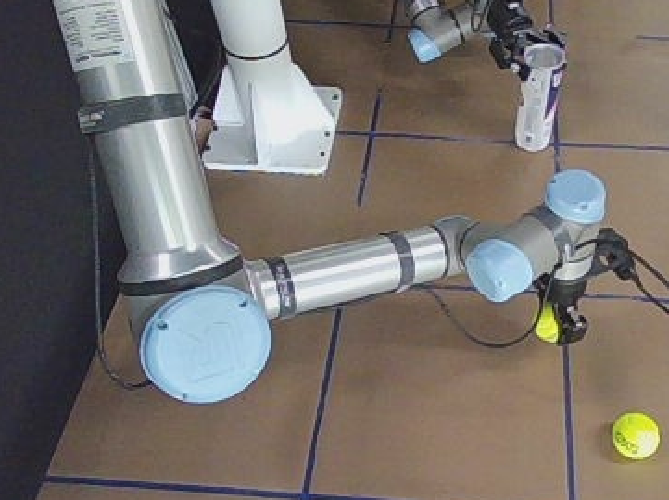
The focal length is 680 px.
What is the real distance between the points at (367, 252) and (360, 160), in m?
0.621
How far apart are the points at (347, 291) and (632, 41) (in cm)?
120.9
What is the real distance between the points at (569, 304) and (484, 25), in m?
0.665
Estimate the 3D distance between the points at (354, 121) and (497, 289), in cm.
81.6
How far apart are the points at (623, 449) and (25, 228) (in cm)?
98.8
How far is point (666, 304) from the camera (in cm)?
122.4
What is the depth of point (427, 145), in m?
1.468
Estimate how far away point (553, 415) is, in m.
1.099
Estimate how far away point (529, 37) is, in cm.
133.7
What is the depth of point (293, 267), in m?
0.829
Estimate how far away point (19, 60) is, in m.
1.012
